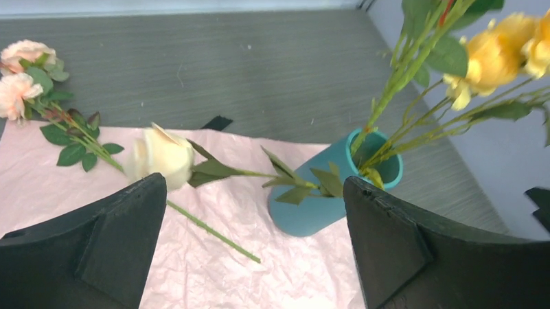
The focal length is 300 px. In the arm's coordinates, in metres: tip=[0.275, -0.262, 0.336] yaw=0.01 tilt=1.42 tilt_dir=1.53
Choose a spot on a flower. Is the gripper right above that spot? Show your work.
Flower: at (15, 88)
Where the gripper would land: (189, 271)
Error right in the picture ≈ -0.270 m
Error up in the picture ≈ 0.218 m
Picture right, in the arm's axes = (cos(yaw), sin(yaw)) = (cos(0.01), sin(0.01)) = (1.000, 0.010)
Picture up, in the arm's axes = (-sin(yaw), cos(yaw)) = (-0.010, 1.000)
Move = error right × picture right + error up × picture up = -0.270 × (1.000, 0.010) + 0.218 × (-0.010, 1.000) = (-0.272, 0.215) m
Target = tip + move = (0.275, -0.262) + (-0.272, 0.215) = (0.003, -0.047) m
Distance to move = √((-0.272)² + 0.215²) = 0.347 m
Lined up (within 0.02 m)? 0.347 ≥ 0.02, so no
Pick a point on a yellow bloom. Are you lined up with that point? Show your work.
Yellow bloom: at (534, 51)
Where the gripper would land: (189, 271)
Error right in the picture ≈ 0.204 m
Error up in the picture ≈ 0.111 m
Picture right, in the arm's axes = (cos(yaw), sin(yaw)) = (cos(0.01), sin(0.01)) = (1.000, 0.010)
Picture up, in the arm's axes = (-sin(yaw), cos(yaw)) = (-0.010, 1.000)
Move = error right × picture right + error up × picture up = 0.204 × (1.000, 0.010) + 0.111 × (-0.010, 1.000) = (0.203, 0.113) m
Target = tip + move = (0.275, -0.262) + (0.203, 0.113) = (0.478, -0.149) m
Distance to move = √(0.203² + 0.113²) = 0.232 m
Lined up (within 0.02 m)? 0.232 ≥ 0.02, so no
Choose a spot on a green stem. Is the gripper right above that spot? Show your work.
Green stem: at (189, 216)
Where the gripper would land: (189, 271)
Error right in the picture ≈ -0.010 m
Error up in the picture ≈ 0.074 m
Picture right, in the arm's axes = (cos(yaw), sin(yaw)) = (cos(0.01), sin(0.01)) = (1.000, 0.010)
Picture up, in the arm's axes = (-sin(yaw), cos(yaw)) = (-0.010, 1.000)
Move = error right × picture right + error up × picture up = -0.010 × (1.000, 0.010) + 0.074 × (-0.010, 1.000) = (-0.011, 0.074) m
Target = tip + move = (0.275, -0.262) + (-0.011, 0.074) = (0.264, -0.188) m
Distance to move = √((-0.011)² + 0.074²) = 0.075 m
Lined up (within 0.02 m)? 0.075 ≥ 0.02, so no
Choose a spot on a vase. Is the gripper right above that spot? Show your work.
Vase: at (300, 220)
Where the gripper would land: (189, 271)
Error right in the picture ≈ 0.141 m
Error up in the picture ≈ 0.064 m
Picture right, in the arm's axes = (cos(yaw), sin(yaw)) = (cos(0.01), sin(0.01)) = (1.000, 0.010)
Picture up, in the arm's axes = (-sin(yaw), cos(yaw)) = (-0.010, 1.000)
Move = error right × picture right + error up × picture up = 0.141 × (1.000, 0.010) + 0.064 × (-0.010, 1.000) = (0.140, 0.065) m
Target = tip + move = (0.275, -0.262) + (0.140, 0.065) = (0.415, -0.197) m
Distance to move = √(0.140² + 0.065²) = 0.154 m
Lined up (within 0.02 m)? 0.154 ≥ 0.02, so no
